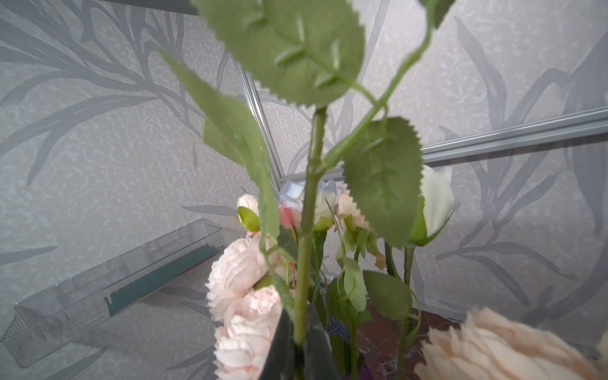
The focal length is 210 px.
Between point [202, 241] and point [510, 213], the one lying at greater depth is point [202, 241].
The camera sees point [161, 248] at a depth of 54.4 cm.
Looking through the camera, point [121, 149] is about 50.8 cm away.
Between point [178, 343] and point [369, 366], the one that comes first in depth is point [369, 366].
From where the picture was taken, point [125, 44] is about 52.7 cm away.
